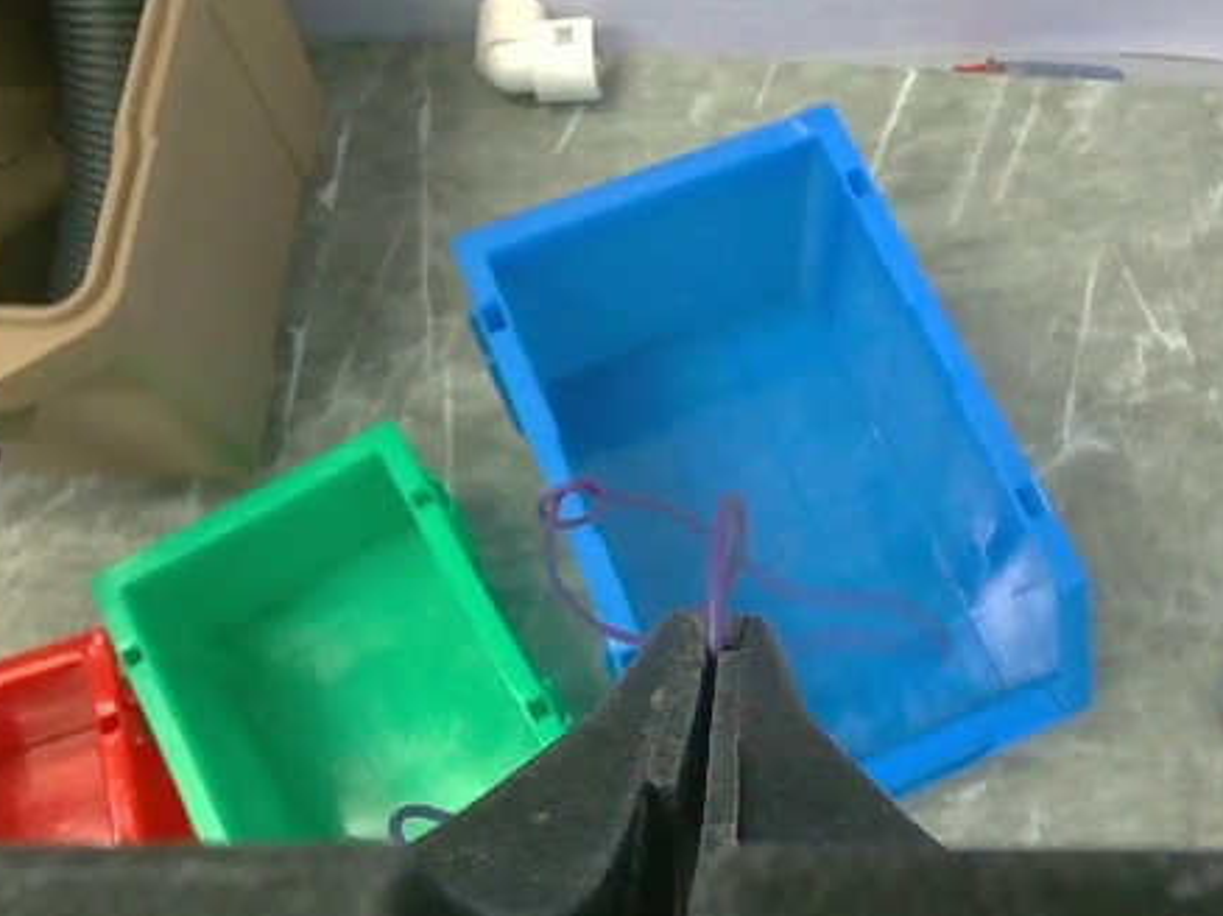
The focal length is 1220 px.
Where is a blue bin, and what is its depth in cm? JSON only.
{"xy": [719, 347], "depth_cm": 54.2}
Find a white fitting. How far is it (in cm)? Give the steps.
Position in the image: (537, 57)
Opposite edges: (478, 46), (593, 46)
Span in pixels = 593 − 478 = 115 px
Real span ≈ 5.5 cm
Depth = focal length × real span / span in pixels = 1220 × 5.5 / 115 = 58.3 cm
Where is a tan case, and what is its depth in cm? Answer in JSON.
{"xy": [152, 406], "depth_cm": 43.0}
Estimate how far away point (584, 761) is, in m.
0.095
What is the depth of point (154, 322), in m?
0.401
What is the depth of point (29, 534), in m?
0.512
